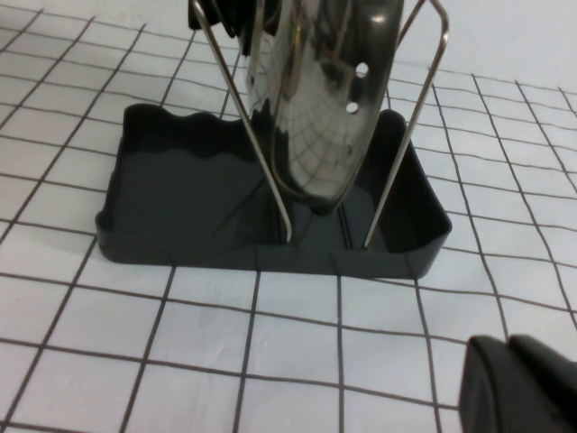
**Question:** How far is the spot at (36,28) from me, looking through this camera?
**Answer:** 50.3 centimeters

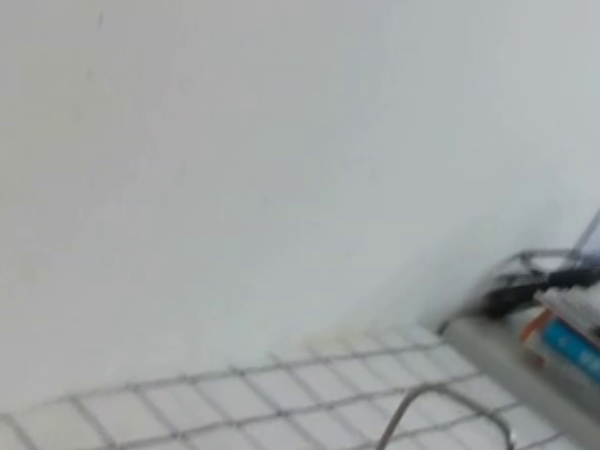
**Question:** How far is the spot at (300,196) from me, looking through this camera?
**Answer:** 65.0 centimeters

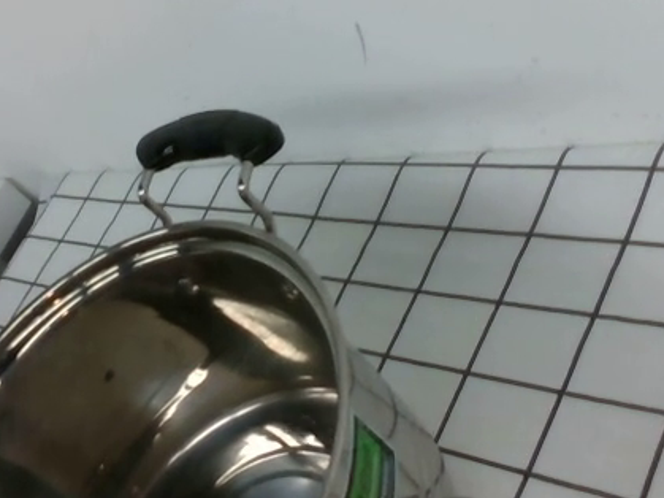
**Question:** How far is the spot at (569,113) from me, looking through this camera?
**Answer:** 48.6 centimeters

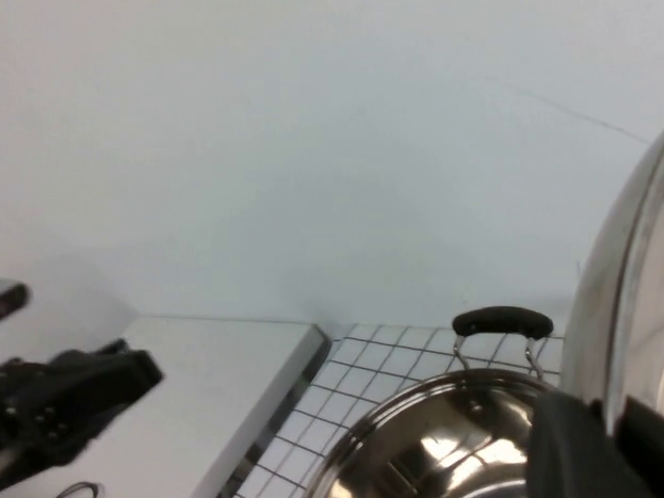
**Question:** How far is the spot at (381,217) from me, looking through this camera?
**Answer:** 63.4 centimeters

